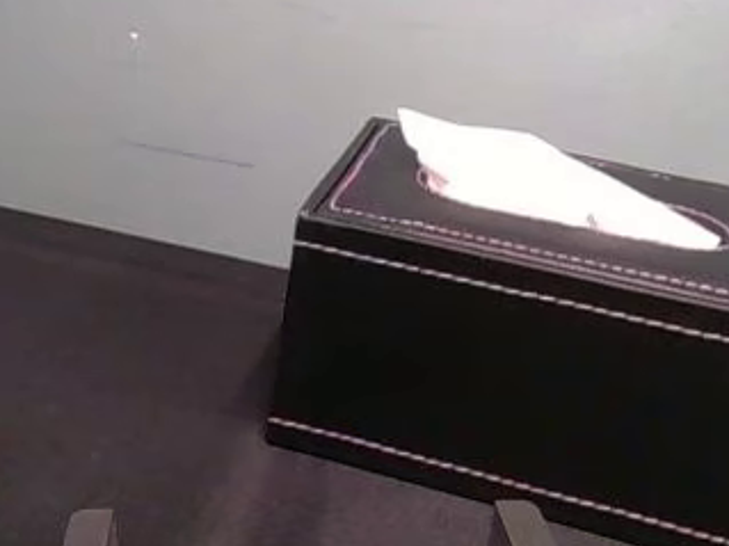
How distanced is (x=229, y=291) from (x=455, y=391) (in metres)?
0.164

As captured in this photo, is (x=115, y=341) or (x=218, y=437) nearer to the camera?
(x=218, y=437)

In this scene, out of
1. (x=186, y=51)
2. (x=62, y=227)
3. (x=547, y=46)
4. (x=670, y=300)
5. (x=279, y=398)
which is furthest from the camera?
(x=186, y=51)

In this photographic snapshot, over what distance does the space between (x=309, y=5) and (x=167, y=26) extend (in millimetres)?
115

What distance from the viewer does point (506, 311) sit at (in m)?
0.295

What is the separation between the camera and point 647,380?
0.969 feet

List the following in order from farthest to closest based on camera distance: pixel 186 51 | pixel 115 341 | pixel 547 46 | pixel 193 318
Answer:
1. pixel 186 51
2. pixel 547 46
3. pixel 193 318
4. pixel 115 341

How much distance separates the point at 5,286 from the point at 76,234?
0.222 ft

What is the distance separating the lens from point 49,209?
0.786m

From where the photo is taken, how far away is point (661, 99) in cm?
65.6

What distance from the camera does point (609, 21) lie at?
0.642 m

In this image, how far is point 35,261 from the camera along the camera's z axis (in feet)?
1.434

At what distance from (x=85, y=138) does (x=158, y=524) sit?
1.738 ft

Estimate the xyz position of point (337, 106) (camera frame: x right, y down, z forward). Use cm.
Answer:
(-2.2, -12.7, 69.9)

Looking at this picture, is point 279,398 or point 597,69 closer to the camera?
point 279,398

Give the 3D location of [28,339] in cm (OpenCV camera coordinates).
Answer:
(-14.5, 2.8, 37.4)

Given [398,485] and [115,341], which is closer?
[398,485]

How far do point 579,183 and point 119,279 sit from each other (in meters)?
0.223

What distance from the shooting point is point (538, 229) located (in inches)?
12.50

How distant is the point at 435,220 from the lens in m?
0.309

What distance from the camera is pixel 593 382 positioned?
0.300m

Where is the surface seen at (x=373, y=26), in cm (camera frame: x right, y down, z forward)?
(0.5, -17.9, 67.1)

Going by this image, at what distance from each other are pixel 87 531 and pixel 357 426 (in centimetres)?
17.0
